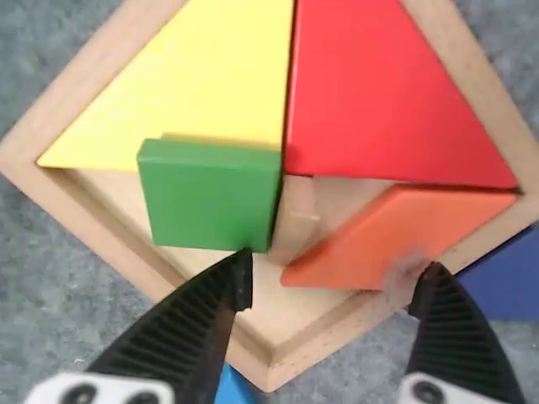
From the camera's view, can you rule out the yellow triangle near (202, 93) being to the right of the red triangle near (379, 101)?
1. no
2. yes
2
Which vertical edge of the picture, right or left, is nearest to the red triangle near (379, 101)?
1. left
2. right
2
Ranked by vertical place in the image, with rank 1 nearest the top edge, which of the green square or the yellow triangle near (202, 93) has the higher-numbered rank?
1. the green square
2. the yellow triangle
1
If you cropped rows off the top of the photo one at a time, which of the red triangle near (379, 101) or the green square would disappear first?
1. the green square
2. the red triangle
2
